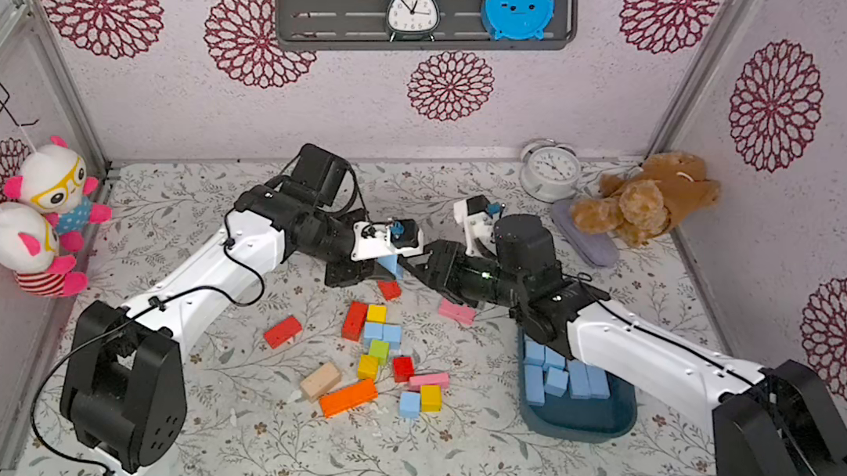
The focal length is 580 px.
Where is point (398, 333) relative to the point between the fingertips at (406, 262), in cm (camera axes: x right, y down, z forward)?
-0.3, 12.5, 10.7
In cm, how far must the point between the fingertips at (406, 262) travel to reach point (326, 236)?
16.7
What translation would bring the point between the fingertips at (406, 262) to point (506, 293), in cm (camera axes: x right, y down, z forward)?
11.1, 2.8, -12.9
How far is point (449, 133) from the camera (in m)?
1.243
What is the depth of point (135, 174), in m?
1.222
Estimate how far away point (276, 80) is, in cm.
113.0
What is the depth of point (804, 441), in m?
0.483
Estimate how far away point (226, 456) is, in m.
0.855
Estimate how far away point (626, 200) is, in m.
0.985
